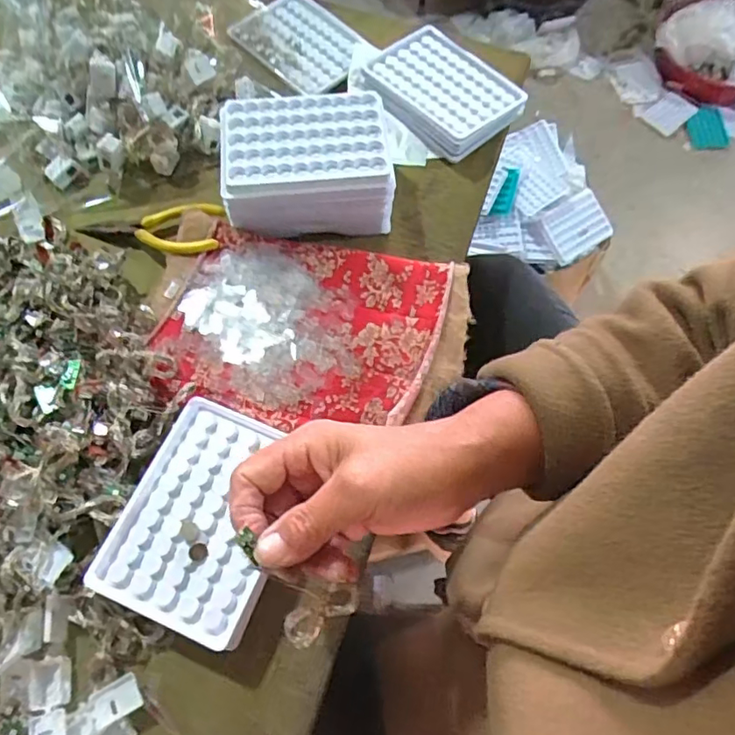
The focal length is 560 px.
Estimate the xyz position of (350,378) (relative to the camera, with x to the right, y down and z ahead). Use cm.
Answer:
(-1.2, 0.8, 40.0)

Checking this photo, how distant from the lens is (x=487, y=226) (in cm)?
93.1

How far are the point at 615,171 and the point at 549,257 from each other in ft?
1.93

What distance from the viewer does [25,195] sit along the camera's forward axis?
0.46 meters

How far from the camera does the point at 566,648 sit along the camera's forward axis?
22.4cm

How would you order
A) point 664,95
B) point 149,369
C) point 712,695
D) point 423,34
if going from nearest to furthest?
point 712,695 → point 149,369 → point 423,34 → point 664,95

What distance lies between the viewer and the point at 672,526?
212 millimetres

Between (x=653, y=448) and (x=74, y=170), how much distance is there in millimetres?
485

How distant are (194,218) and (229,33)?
0.23 m

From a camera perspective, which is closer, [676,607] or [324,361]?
[676,607]

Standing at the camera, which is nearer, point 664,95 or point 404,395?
point 404,395

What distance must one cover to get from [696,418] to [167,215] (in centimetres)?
39.9

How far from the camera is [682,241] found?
1369 mm

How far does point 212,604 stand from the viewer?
32.6 centimetres

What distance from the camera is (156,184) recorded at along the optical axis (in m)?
0.49

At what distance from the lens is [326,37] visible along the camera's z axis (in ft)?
1.80

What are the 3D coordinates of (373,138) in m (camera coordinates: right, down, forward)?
(0.005, -0.173, 0.422)

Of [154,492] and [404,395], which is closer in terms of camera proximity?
[154,492]

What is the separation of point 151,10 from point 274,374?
1.230 ft

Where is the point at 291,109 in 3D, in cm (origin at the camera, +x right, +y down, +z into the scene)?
(-5.9, -20.1, 43.0)

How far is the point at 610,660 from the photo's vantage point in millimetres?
210

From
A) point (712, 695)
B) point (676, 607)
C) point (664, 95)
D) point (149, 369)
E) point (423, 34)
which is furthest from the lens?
point (664, 95)

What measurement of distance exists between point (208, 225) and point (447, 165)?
0.714 ft
